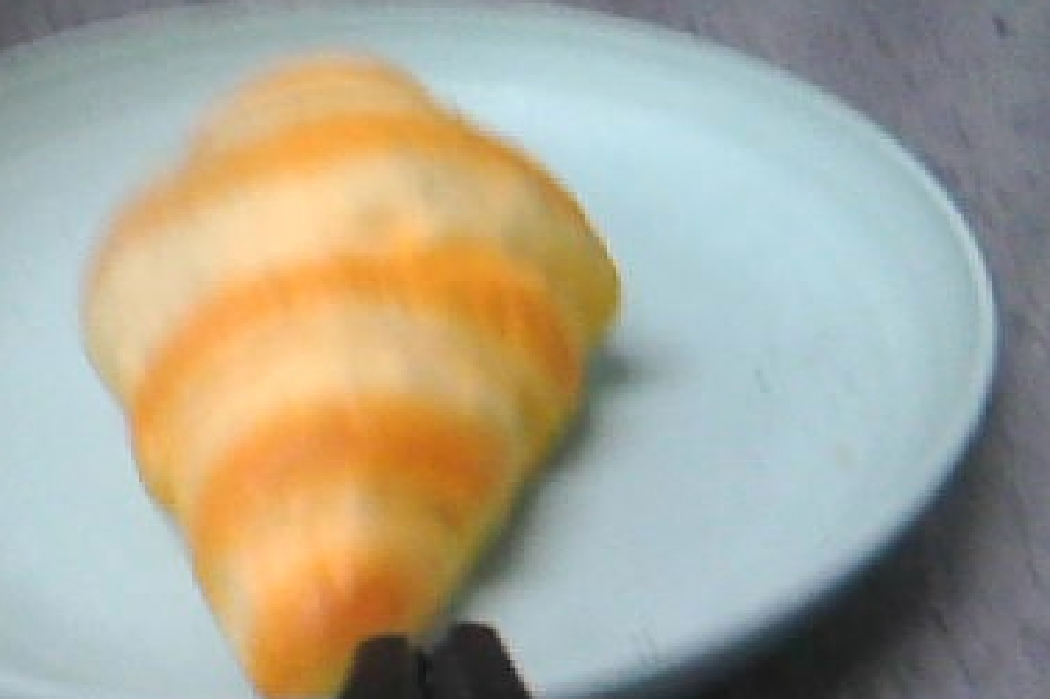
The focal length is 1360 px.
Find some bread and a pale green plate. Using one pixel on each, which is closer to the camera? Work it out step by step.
Bread: at (355, 352), depth ~ 18.4 cm
Pale green plate: at (770, 279), depth ~ 25.2 cm
Compare the depths: 18.4 < 25.2
Answer: bread
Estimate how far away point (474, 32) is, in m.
0.307
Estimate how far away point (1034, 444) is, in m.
0.220
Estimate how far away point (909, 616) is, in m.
0.190
